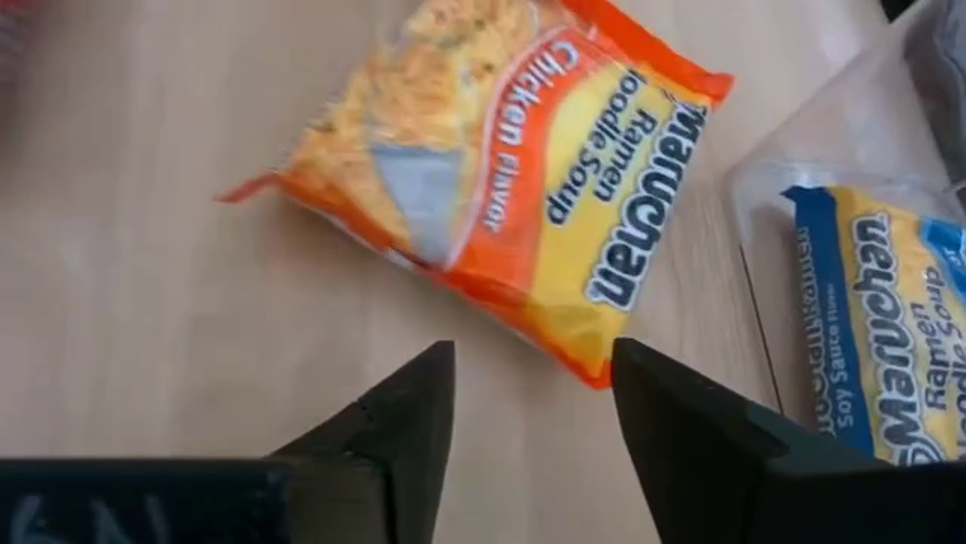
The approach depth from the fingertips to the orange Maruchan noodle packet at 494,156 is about 4 cm.
